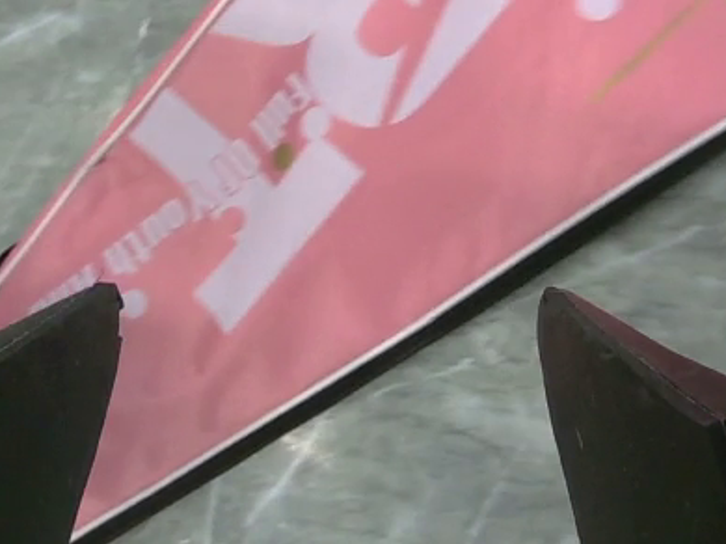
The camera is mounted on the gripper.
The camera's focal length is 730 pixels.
Forward distance along the gripper's pointing direction, fingertips to the bag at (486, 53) (millimetres)?
around 144 millimeters

Does the direction the gripper faces take it within 40 millimeters of the bag? True or false?
false

